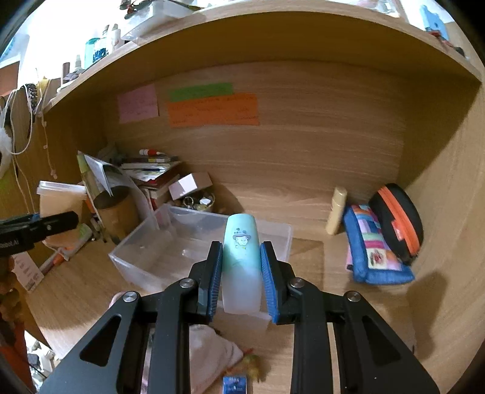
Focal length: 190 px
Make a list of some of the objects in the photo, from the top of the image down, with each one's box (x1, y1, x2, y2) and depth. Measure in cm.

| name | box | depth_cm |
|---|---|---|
| pink sticky note | [117, 84, 159, 124] | 38.2 |
| orange sticky note | [167, 93, 259, 128] | 34.1 |
| white small box | [169, 172, 212, 200] | 37.2 |
| beige cylindrical bottle | [326, 186, 347, 235] | 32.1 |
| brown cylindrical container | [94, 186, 140, 244] | 32.1 |
| clear plastic bin | [109, 204, 293, 293] | 35.1 |

